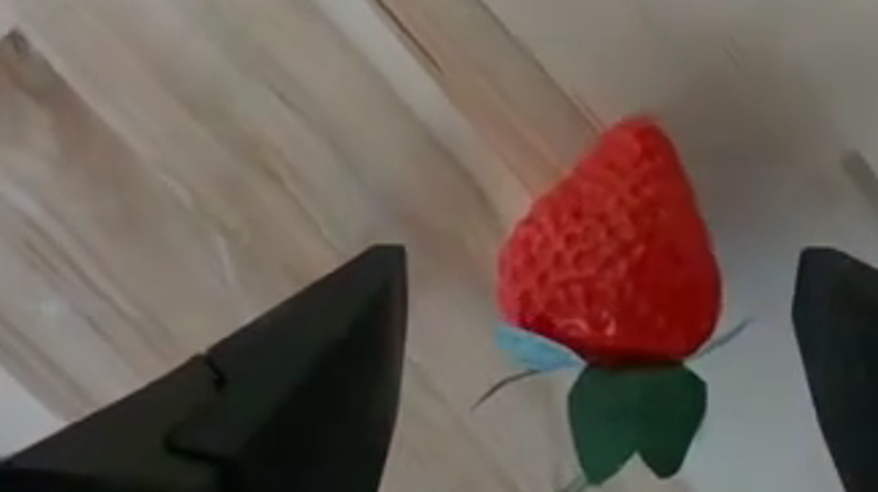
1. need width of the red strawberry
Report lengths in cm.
2.8
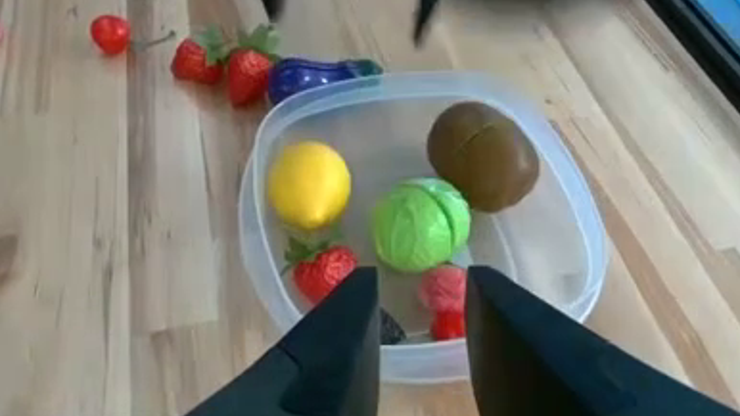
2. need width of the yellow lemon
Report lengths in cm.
4.4
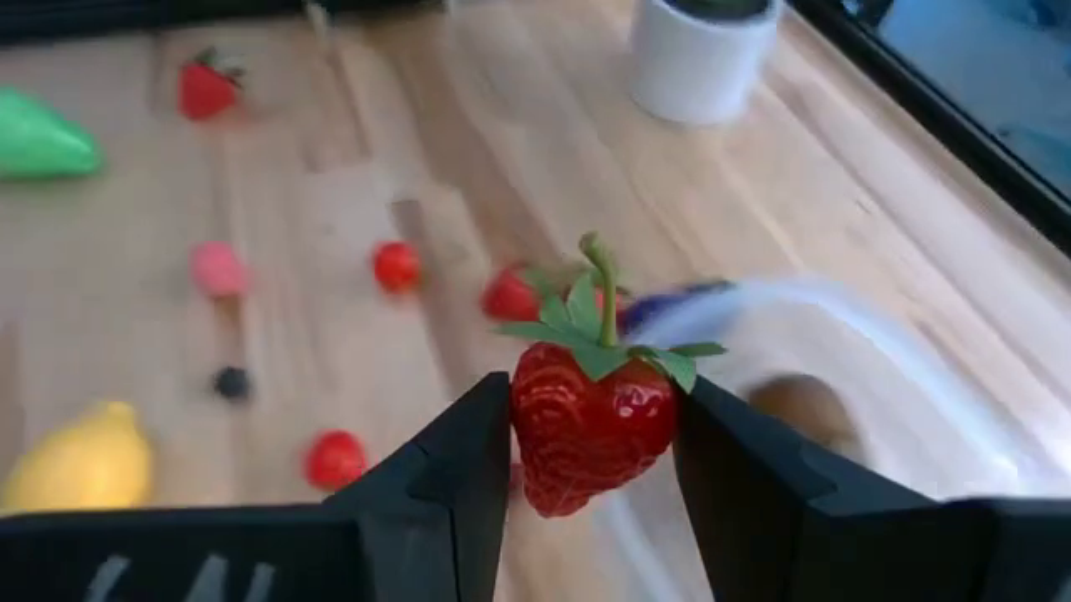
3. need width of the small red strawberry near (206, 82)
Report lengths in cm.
3.9
